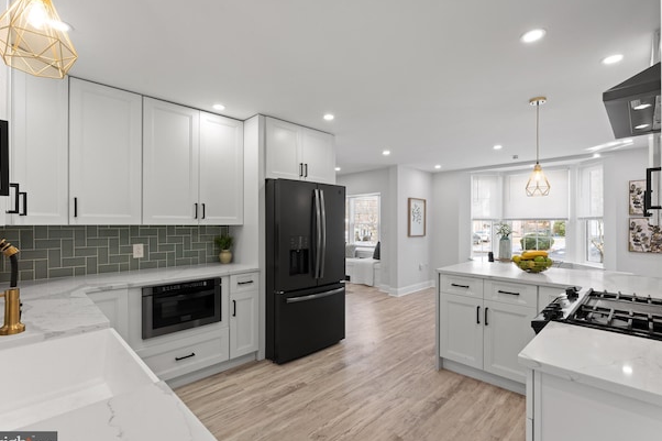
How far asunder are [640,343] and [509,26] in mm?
1657

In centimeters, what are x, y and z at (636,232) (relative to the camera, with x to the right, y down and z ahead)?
(427, 17, 456)

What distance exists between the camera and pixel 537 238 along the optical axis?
5860mm

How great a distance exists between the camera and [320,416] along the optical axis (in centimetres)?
232

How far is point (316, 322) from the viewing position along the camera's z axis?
11.1ft

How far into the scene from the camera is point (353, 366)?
3.10 meters

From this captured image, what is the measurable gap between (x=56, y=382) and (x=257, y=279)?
207 cm

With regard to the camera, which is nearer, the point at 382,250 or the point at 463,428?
the point at 463,428

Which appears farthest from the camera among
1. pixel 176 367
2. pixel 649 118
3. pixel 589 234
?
pixel 589 234

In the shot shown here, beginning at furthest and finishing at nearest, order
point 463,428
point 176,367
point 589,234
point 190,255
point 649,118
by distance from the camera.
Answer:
point 589,234
point 190,255
point 176,367
point 463,428
point 649,118

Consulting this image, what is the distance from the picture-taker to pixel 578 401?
3.50 ft

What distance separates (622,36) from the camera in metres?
1.90

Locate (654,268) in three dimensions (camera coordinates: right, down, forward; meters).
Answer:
(4.40, 0.66, 4.42)

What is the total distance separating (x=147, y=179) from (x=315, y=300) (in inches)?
75.6

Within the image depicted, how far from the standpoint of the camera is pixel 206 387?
274 centimetres

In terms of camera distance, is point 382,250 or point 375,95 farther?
point 382,250

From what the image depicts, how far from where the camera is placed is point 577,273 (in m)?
2.70

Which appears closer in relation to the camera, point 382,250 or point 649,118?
point 649,118

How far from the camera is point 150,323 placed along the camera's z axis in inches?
100

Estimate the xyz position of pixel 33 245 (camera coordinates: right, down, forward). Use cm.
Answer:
(-229, 20, 254)

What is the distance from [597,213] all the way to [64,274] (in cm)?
683

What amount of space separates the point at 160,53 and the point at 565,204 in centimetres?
620

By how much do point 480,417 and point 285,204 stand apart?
233 cm
